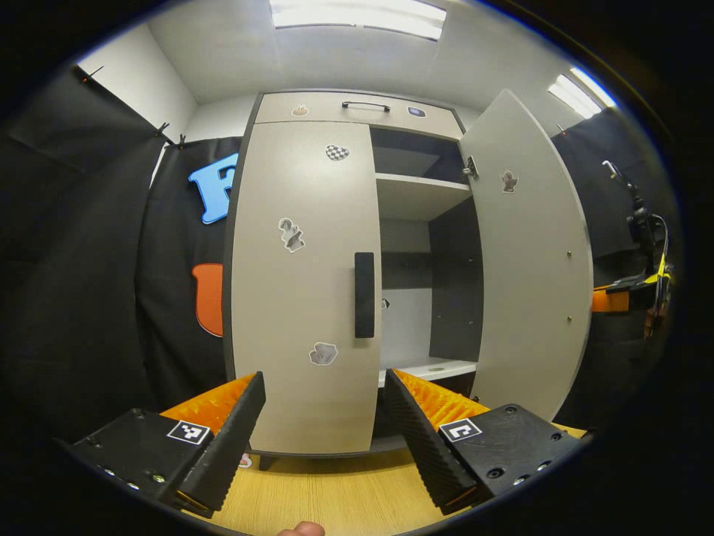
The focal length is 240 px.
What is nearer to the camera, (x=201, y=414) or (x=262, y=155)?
(x=201, y=414)

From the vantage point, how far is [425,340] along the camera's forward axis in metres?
0.684

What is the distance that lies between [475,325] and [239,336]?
47.3 cm

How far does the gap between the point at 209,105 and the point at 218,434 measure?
2.100 m

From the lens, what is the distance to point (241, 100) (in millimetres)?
1148

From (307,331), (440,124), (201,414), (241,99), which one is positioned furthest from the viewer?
(241,99)

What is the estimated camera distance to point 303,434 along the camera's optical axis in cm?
32.5

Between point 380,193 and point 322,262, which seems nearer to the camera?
point 322,262

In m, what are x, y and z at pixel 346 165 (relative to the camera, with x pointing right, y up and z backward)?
(-0.015, 0.210, -0.394)

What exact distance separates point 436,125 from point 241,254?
541mm

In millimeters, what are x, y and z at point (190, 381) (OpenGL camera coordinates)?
(-584, -467, -603)

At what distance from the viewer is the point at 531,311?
0.318 meters

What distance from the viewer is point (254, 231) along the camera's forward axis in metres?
0.345

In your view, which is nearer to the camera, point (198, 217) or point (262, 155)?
point (262, 155)

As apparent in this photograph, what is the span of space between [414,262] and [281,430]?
1.931ft

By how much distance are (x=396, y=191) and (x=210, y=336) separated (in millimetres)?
753

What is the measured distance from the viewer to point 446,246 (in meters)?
0.602

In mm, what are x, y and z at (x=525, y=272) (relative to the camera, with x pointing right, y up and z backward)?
(293, -8, -337)

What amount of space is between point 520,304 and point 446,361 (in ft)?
0.948

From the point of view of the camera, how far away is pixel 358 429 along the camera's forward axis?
1.133ft

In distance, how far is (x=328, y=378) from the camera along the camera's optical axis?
1.131 ft

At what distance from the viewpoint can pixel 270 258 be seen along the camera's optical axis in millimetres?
346

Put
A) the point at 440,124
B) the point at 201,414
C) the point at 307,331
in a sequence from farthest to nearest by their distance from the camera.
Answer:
the point at 440,124 → the point at 307,331 → the point at 201,414
